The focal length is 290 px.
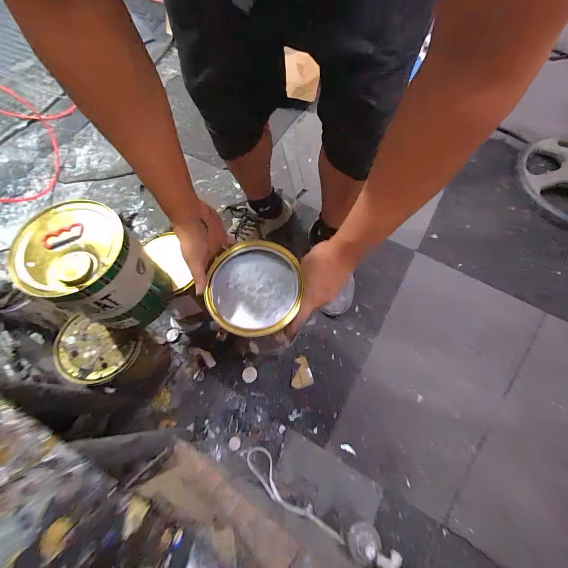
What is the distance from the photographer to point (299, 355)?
2.491 feet

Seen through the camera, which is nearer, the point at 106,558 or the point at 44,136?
the point at 106,558

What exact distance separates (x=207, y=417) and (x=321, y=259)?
516 mm

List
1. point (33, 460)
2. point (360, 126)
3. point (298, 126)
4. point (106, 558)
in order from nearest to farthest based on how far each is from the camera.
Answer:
point (106, 558) < point (33, 460) < point (360, 126) < point (298, 126)

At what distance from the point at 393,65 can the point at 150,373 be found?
799 mm

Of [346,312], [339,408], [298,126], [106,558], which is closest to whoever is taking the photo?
[106,558]

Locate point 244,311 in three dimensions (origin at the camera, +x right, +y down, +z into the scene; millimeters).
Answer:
(-63, 44, 468)

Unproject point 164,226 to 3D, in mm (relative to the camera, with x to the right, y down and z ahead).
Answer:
(-372, -179, 902)

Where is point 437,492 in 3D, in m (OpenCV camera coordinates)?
(0.332, 0.452, 0.627)

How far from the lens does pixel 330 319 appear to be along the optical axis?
0.779 meters

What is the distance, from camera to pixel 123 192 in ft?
3.228

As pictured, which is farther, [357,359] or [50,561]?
[357,359]

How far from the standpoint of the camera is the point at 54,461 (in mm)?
190

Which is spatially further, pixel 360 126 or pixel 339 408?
pixel 339 408

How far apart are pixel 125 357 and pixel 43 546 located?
44.4cm

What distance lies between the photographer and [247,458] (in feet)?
2.181

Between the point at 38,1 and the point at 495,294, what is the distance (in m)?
1.045

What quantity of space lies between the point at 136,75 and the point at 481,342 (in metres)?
0.956

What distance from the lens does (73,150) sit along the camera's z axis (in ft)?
3.516

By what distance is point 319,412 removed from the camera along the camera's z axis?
699mm

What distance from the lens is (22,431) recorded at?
0.194 meters

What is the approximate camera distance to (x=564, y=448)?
0.730m
